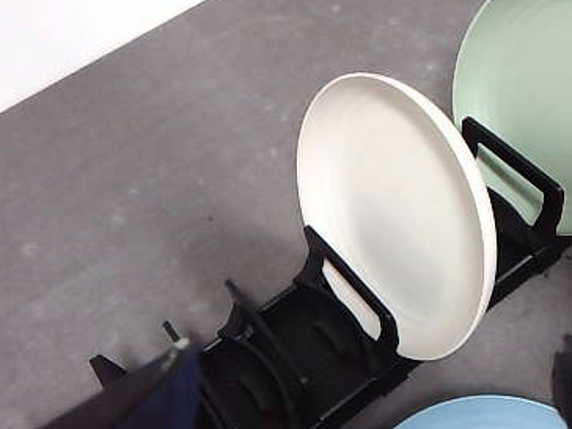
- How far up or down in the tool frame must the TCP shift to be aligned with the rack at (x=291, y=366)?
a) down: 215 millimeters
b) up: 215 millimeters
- a)
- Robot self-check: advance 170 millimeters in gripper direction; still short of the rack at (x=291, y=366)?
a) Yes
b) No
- a)
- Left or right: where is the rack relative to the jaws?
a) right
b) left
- b)
